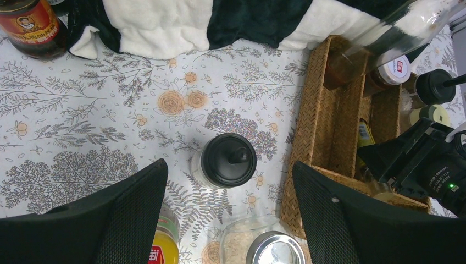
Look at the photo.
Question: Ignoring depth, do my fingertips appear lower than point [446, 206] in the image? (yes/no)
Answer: no

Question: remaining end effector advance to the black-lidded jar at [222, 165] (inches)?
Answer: approx. 2.3 inches

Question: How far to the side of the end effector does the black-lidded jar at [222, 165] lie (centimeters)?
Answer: 1.1 centimeters left

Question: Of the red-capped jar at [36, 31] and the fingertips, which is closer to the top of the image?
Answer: the red-capped jar at [36, 31]

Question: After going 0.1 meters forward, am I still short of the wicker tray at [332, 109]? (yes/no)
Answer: yes

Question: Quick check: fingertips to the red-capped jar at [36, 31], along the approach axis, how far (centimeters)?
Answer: approx. 18.4 centimeters

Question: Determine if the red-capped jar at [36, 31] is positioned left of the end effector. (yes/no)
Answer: yes

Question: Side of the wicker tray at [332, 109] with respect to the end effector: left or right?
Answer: right

